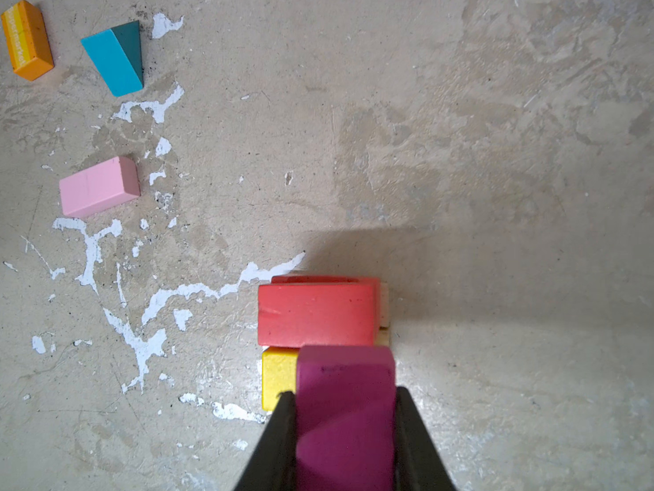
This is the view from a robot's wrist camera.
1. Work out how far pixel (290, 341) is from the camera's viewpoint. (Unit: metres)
0.15m.
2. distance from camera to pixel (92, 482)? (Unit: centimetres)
25cm.
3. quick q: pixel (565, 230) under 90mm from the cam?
No.
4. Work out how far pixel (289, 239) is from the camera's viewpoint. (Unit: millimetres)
217mm.
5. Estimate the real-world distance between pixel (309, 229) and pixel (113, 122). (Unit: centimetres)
20cm.
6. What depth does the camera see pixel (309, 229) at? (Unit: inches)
8in.
